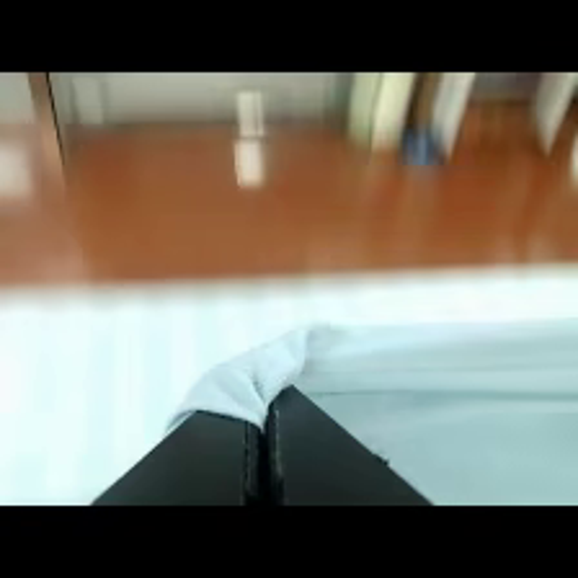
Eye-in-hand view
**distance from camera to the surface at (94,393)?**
I'd estimate 823 millimetres.

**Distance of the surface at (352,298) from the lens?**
Close to 991 millimetres.

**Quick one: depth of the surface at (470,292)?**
It's 1020 millimetres away.

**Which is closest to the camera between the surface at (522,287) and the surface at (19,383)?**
The surface at (19,383) is nearer the lens.

